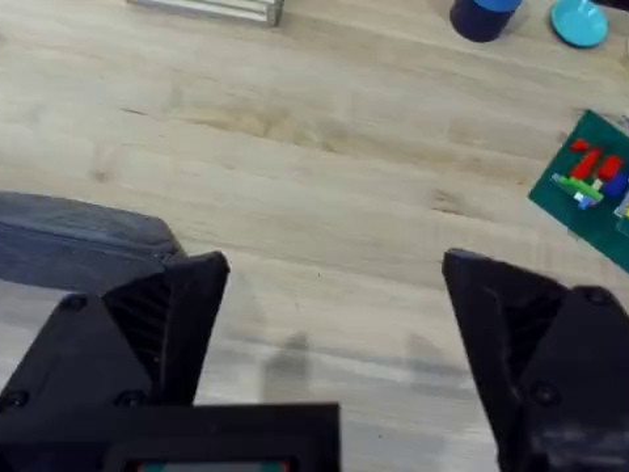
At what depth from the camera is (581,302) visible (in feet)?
0.430

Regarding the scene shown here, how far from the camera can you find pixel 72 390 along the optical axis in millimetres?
112

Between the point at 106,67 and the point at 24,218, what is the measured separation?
0.235 meters

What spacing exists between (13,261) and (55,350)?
373mm

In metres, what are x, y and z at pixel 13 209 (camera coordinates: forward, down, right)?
(0.424, -0.023, -0.260)

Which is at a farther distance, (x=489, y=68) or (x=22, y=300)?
(x=489, y=68)

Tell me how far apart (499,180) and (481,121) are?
8.1cm

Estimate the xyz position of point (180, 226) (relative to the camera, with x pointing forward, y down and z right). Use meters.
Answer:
(0.514, -0.011, -0.142)

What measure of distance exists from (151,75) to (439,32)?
0.369 m

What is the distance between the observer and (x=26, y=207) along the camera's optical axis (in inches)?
17.01

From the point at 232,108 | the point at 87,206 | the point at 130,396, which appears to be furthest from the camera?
the point at 232,108

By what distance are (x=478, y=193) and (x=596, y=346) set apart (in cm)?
46.4

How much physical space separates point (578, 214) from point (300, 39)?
39.9 cm

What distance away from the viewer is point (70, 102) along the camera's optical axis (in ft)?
1.787

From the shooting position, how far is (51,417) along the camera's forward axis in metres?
0.105

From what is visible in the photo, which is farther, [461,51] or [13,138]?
[461,51]

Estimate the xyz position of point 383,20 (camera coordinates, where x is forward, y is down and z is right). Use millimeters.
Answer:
(619, -282, 90)

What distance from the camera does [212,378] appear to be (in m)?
0.473

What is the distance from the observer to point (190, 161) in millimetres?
537

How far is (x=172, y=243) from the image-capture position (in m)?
0.473

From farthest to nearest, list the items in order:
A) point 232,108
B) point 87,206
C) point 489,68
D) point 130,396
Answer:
point 489,68, point 232,108, point 87,206, point 130,396

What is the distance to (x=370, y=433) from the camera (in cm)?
47.0

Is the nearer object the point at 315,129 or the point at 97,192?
the point at 97,192
